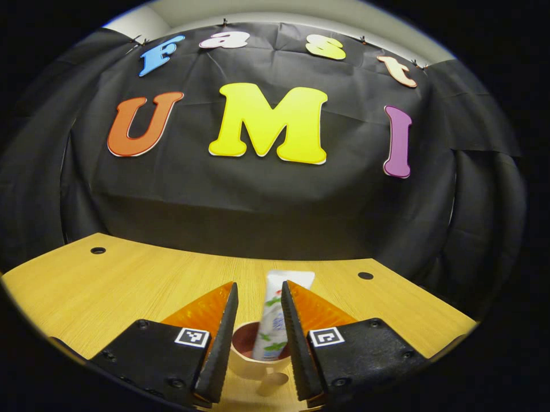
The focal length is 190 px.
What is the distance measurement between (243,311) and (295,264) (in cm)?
28.5

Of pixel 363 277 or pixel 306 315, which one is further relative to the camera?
pixel 363 277

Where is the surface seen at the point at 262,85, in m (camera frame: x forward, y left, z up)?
(0.484, 0.034, 0.455)

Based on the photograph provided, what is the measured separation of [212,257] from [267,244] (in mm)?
183

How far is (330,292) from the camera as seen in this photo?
0.405m

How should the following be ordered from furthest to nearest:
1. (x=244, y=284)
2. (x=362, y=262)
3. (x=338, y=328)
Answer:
(x=362, y=262) > (x=244, y=284) > (x=338, y=328)

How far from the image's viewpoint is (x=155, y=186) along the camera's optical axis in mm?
482

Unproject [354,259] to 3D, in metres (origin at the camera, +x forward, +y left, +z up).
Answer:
(0.629, -0.310, -0.230)

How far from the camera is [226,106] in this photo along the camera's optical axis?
481 millimetres

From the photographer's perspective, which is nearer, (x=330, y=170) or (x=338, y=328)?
(x=338, y=328)

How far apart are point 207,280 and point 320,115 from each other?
0.645 metres

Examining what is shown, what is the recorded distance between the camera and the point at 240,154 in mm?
512

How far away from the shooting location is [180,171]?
491 mm

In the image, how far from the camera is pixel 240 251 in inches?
22.17

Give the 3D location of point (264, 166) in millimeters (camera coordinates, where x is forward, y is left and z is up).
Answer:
(524, 28, 131)

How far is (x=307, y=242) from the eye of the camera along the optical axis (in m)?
0.585

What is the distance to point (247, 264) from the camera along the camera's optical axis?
532mm

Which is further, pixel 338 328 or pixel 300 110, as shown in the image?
pixel 300 110

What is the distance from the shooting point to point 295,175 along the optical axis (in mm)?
532

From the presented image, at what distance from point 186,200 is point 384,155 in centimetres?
67.4

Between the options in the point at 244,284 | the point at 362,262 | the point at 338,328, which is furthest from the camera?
the point at 362,262

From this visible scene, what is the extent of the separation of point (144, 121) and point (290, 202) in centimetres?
59.0

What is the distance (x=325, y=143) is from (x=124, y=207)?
2.315 feet
